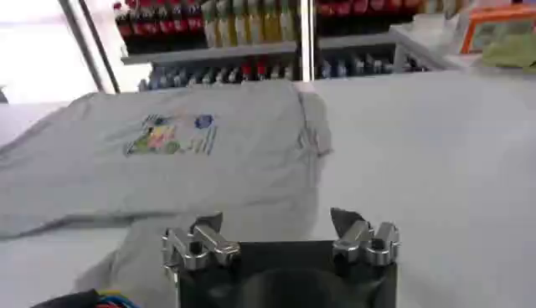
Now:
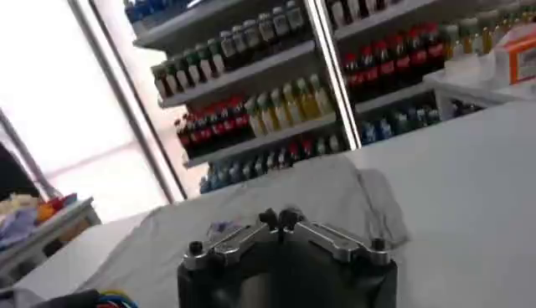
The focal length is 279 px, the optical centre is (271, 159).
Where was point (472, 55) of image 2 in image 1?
[441, 15]
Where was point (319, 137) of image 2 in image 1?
[275, 64]
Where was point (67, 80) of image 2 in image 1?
out of view
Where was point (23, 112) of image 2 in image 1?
out of view
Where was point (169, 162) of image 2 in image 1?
[103, 52]
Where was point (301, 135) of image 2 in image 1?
[258, 57]
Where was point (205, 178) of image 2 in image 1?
[146, 81]
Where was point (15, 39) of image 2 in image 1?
out of view
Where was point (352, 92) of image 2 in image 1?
[318, 23]
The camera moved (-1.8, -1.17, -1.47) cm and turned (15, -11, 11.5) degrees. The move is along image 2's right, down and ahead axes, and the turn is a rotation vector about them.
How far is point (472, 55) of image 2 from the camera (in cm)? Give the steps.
In image 1: (441, 15)
Lens distortion: small
With the camera's turn undone = (441, 15) rotated by (-15, 11, -11.5) degrees = (471, 50)
Parallax in y = 50 - 55 = -5 px, too small to triangulate
Estimated depth: about 96.4 cm
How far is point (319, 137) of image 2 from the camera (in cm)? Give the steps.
In image 1: (275, 64)
Lens distortion: small
With the camera's turn undone = (275, 64) rotated by (-15, 11, -11.5) degrees = (316, 135)
Parallax in x = 316 - 319 = -3 px, too small to triangulate
Estimated depth: about 155.8 cm
